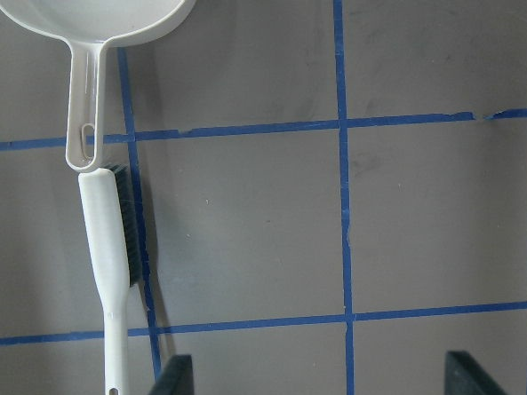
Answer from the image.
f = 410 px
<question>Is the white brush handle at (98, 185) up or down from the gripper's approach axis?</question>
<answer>Up</answer>
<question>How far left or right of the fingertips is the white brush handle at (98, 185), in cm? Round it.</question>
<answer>21 cm left</answer>
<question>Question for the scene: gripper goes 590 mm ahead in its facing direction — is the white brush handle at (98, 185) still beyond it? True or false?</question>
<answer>False</answer>
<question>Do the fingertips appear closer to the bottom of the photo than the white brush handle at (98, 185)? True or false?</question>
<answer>True</answer>
